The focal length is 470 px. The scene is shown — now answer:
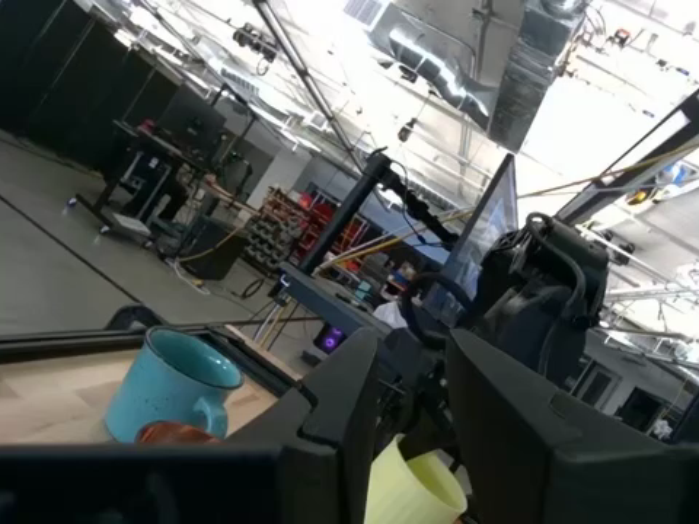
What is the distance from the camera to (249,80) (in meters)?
5.114

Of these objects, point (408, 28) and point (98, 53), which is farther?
point (98, 53)

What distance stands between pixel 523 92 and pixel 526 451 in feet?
11.872

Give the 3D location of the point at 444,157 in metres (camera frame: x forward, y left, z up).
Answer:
(4.858, -0.990, 1.077)

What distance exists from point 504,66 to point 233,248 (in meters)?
2.858

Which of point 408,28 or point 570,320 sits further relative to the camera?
point 408,28

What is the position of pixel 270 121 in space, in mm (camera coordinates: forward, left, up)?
(5150, 853, 1517)

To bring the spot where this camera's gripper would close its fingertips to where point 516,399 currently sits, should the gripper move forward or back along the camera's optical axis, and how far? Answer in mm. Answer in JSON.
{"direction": "back", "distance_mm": 40}

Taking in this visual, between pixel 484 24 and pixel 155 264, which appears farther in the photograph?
pixel 155 264

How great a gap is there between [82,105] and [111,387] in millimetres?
5103

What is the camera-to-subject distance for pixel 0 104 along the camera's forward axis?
4.342 meters

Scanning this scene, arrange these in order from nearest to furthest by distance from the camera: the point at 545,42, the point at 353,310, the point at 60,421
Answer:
the point at 60,421 < the point at 353,310 < the point at 545,42

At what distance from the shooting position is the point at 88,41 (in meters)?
4.569

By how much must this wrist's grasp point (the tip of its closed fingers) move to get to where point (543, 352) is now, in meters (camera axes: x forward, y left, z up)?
(0.226, -0.126, -0.046)

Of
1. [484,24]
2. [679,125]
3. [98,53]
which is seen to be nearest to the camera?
[679,125]

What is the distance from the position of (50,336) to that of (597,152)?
3973 mm

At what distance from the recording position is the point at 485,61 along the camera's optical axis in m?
3.534

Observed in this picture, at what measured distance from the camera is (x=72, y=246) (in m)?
3.405

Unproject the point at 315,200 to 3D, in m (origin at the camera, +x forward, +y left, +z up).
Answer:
(4.987, 0.354, 0.648)

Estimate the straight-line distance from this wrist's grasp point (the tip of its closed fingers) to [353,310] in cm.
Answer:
114.6

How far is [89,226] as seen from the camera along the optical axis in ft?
13.484

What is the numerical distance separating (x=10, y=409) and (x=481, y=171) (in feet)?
15.617

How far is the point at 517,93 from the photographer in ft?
10.855

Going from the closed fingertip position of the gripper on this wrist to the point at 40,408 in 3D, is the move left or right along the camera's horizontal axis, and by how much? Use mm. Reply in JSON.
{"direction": "left", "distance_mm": 302}

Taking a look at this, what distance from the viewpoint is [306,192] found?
504.6 centimetres

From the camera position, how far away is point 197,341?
0.544m

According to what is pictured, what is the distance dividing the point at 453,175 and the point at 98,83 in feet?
12.027
